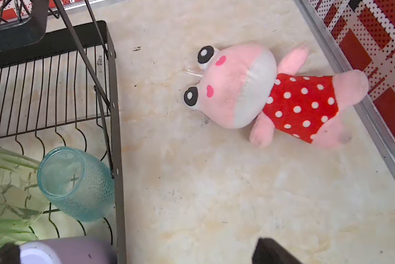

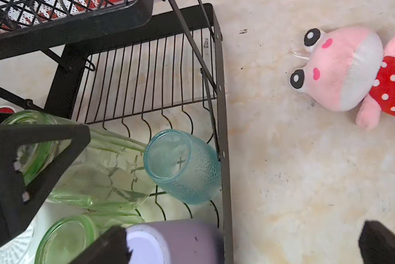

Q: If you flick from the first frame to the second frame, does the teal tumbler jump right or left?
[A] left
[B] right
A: B
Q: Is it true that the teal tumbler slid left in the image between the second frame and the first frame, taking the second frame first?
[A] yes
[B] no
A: A
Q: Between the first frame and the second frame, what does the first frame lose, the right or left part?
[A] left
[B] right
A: A
